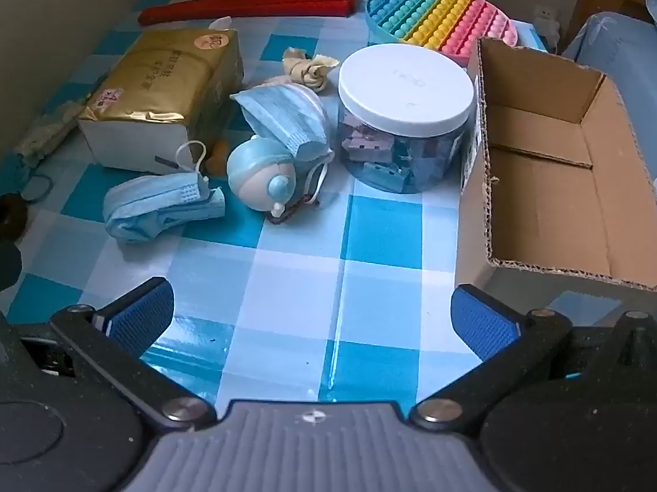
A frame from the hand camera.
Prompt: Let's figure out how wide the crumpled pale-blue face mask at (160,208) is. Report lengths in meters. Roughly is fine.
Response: 0.04 m

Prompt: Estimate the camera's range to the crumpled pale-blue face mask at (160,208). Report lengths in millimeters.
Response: 260 mm

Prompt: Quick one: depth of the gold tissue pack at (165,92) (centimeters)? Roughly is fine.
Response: 29 cm

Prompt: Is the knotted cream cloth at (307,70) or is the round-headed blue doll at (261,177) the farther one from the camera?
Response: The knotted cream cloth

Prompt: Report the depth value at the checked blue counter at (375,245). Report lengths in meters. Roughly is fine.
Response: 0.28 m

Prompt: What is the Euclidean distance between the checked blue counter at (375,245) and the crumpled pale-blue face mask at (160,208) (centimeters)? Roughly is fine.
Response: 14 cm

